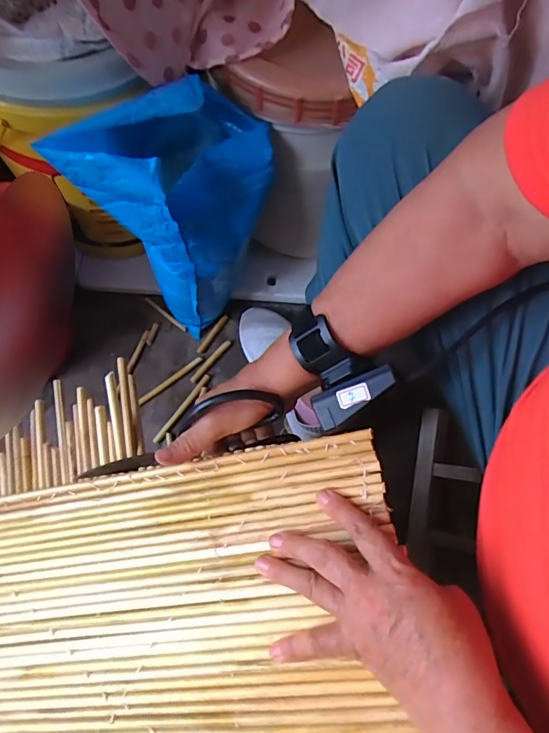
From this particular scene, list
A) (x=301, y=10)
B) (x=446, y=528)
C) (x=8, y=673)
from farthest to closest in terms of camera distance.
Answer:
(x=446, y=528), (x=301, y=10), (x=8, y=673)

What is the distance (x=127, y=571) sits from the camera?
38.0 cm

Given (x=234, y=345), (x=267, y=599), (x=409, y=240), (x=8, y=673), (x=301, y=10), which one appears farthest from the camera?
(x=234, y=345)

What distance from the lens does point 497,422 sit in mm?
365

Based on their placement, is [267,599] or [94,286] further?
[94,286]

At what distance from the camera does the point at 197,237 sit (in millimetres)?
515

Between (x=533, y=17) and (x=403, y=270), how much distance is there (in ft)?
0.966

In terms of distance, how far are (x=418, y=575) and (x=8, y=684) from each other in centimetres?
36.8

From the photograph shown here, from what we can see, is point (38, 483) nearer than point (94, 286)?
Yes

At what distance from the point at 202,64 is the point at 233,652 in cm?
55.5

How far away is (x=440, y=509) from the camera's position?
0.658 m

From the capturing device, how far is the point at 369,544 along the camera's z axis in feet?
0.982

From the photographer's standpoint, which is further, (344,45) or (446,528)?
(446,528)

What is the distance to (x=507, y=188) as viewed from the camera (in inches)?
10.31

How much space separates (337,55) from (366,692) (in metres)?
0.545

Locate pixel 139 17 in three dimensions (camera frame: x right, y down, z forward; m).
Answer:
(-0.126, -0.323, 0.419)

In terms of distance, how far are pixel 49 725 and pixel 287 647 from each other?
8.82 inches

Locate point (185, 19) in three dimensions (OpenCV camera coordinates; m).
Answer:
(-0.090, -0.352, 0.459)

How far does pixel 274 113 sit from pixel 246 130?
0.118 ft

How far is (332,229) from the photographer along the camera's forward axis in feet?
1.460

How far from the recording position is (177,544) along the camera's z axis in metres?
0.373

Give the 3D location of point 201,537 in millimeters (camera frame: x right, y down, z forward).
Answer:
(-60, 139, 368)

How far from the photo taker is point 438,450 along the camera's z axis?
68.4 cm
